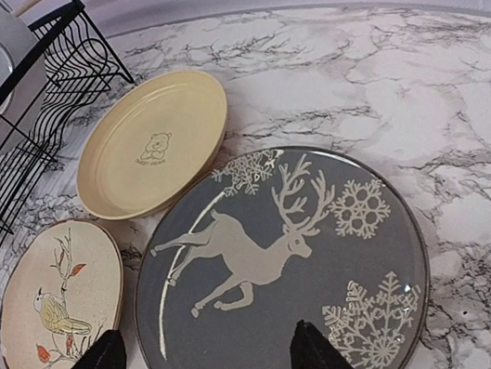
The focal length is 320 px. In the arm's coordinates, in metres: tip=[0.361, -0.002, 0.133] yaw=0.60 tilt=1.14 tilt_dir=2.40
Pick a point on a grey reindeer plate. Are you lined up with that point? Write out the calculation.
Grey reindeer plate: pixel (292, 235)
Where the gripper would land if it went straight down: (288, 358)
Gap right in the picture ≈ 0.014 m
Gap up in the picture ≈ 0.086 m
Picture right, in the arm's axes = (cos(yaw), sin(yaw)) = (cos(0.60), sin(0.60)) = (0.825, 0.565)
Picture up, in the arm's axes = (-sin(yaw), cos(yaw)) = (-0.565, 0.825)
Move = gap right × picture right + gap up × picture up = 0.014 × (0.825, 0.565) + 0.086 × (-0.565, 0.825) = (-0.037, 0.079) m
New position = tip + move = (0.361, -0.002) + (-0.037, 0.079) = (0.324, 0.077) m
Distance to move = √((-0.037)² + 0.079²) = 0.087 m
Lined up (within 0.02 m)? 0.087 ≥ 0.02, so no
